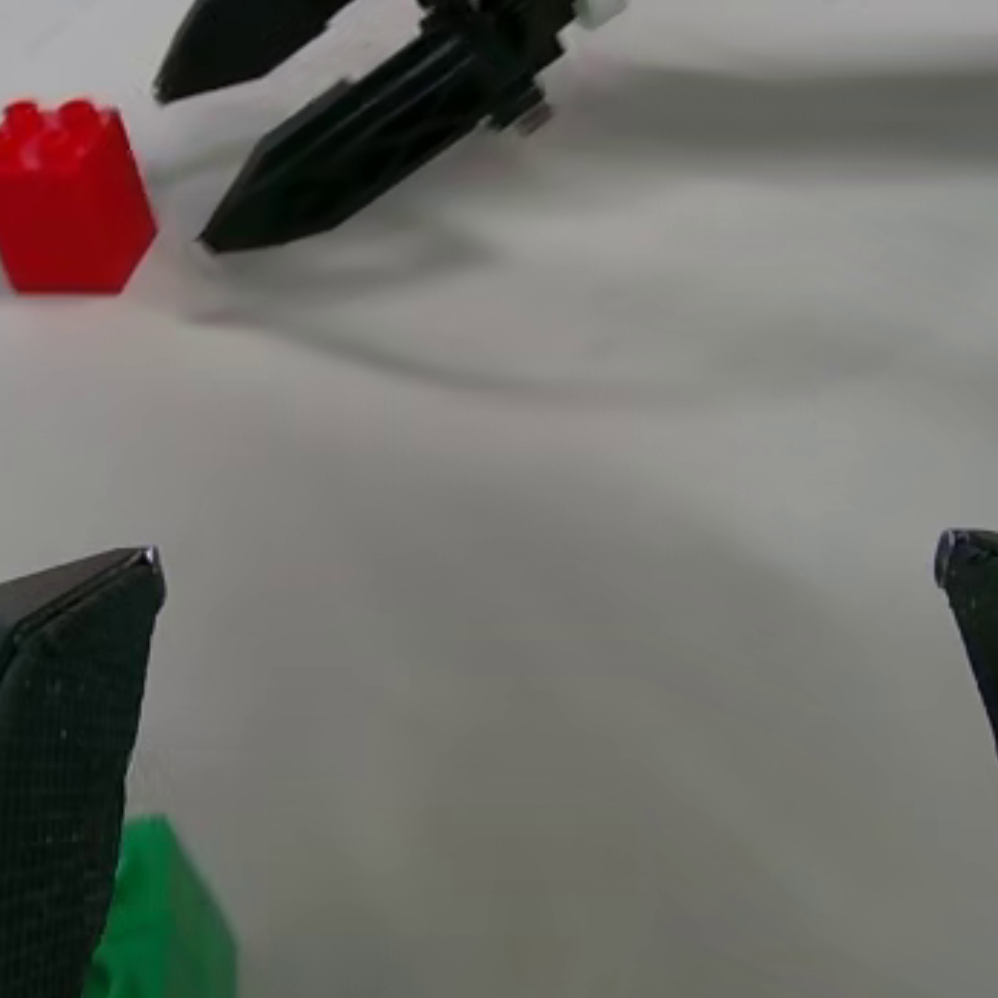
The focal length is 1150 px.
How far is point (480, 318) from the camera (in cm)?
26.1
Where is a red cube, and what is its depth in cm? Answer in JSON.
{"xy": [59, 188], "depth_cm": 26.7}
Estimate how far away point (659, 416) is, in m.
0.232
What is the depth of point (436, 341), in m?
0.258
